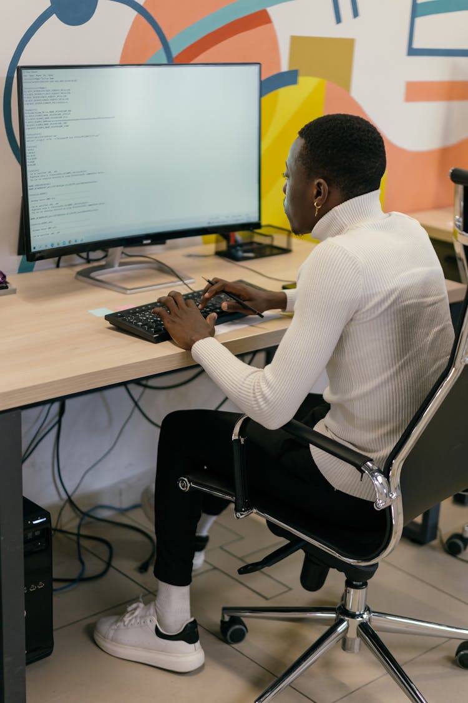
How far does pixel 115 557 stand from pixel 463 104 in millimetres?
2135

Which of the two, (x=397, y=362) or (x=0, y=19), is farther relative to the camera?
(x=0, y=19)

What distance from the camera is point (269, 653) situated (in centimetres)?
202

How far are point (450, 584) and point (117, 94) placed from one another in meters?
1.58

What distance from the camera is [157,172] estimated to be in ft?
7.11

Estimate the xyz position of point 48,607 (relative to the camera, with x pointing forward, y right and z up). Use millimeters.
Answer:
(1902, -417, -575)

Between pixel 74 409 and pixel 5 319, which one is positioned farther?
pixel 74 409

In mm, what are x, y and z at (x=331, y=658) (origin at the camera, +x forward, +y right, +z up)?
(2012, 232, -730)

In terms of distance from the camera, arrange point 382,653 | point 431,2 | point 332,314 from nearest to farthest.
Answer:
1. point 332,314
2. point 382,653
3. point 431,2

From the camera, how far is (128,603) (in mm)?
2195

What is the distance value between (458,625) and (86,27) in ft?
5.92

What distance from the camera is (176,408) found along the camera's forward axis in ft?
9.05

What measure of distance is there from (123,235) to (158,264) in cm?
18

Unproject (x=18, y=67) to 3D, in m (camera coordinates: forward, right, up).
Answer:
(1.84, -0.47, 0.62)

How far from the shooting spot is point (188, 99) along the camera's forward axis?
7.11ft

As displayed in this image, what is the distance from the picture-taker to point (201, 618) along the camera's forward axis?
215cm

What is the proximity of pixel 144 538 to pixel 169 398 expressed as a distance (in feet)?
1.50

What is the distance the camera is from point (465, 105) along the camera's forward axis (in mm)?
3264

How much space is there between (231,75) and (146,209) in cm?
42

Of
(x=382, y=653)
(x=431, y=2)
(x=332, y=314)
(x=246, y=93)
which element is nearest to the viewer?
(x=332, y=314)

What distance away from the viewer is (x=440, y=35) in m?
3.04

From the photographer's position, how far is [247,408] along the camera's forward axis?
156 centimetres

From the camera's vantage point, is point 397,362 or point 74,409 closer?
point 397,362
